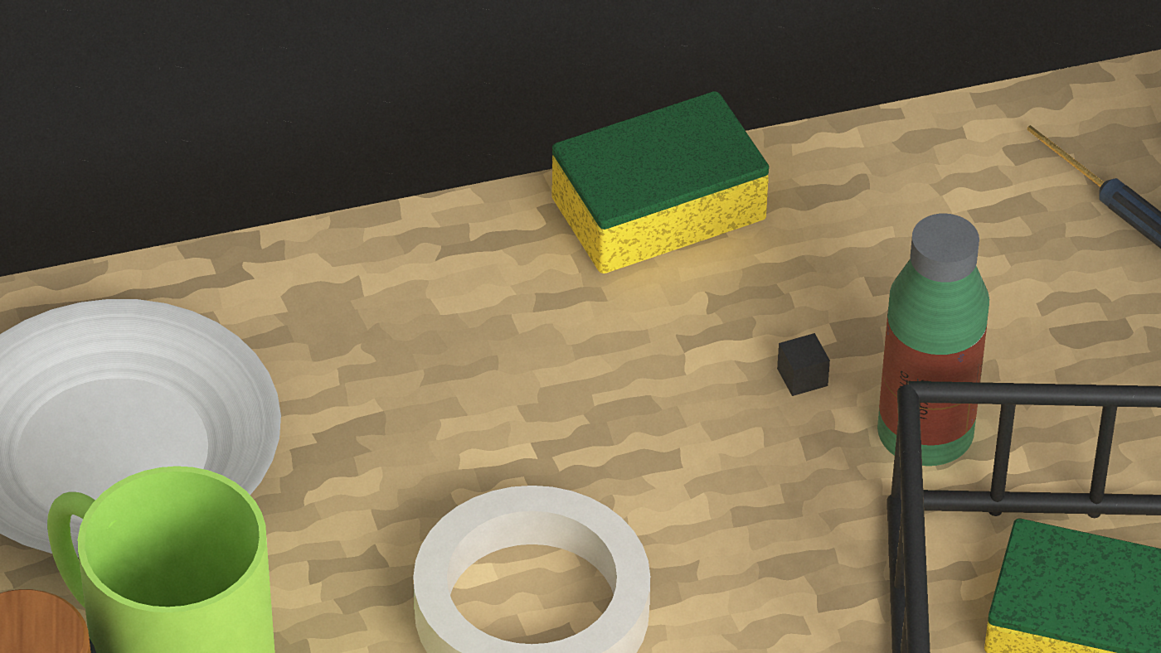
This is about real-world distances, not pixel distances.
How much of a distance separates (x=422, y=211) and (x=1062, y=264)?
12.30 inches

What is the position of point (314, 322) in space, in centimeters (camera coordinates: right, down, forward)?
(-12.7, -0.2, 207.1)

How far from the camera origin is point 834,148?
7.058ft

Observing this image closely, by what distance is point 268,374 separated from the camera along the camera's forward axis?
2.021m

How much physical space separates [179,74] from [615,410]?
33.2 cm

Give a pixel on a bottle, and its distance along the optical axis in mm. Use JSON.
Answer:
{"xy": [935, 334], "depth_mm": 1947}

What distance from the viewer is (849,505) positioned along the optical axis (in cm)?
199.8

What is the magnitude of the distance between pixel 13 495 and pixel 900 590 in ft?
1.335

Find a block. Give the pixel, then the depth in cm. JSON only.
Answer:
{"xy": [803, 364], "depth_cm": 203.2}

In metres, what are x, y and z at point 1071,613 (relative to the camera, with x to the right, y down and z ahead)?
(0.217, 0.127, 1.922)

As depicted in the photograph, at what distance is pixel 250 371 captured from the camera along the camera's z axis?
6.642ft

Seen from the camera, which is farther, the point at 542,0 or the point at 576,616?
the point at 542,0

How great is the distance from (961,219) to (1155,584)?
0.184m

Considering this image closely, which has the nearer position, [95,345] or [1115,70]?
[95,345]

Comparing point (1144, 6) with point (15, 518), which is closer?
point (15, 518)

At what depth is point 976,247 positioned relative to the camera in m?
1.928

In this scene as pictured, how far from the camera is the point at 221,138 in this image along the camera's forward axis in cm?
226.0

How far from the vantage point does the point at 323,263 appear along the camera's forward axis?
209.7cm

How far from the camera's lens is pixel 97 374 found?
204.1 centimetres
